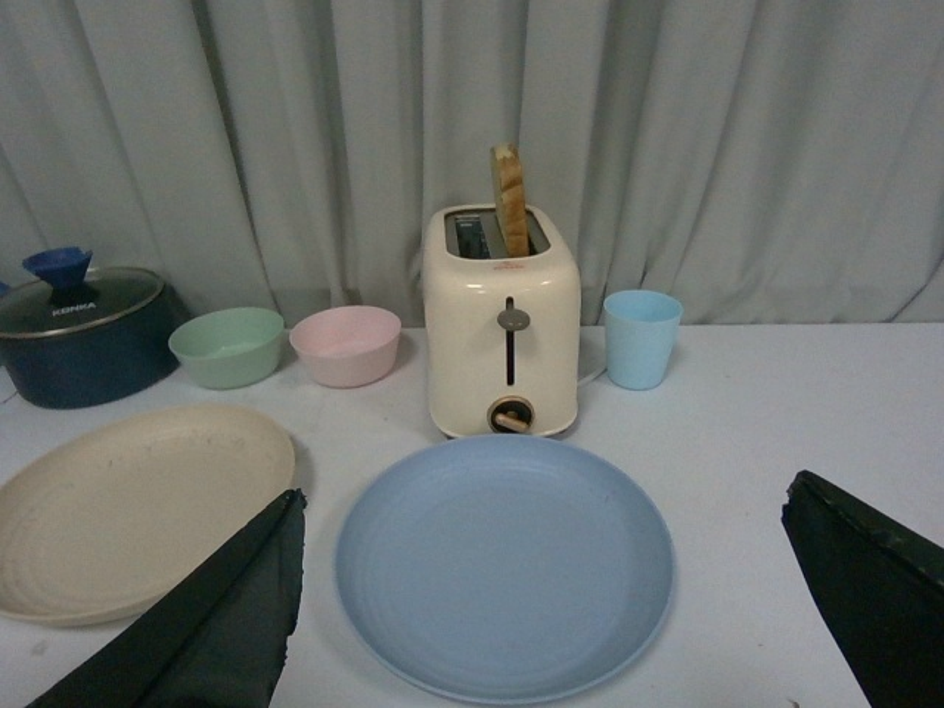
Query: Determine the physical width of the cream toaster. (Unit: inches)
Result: 5.0 inches.
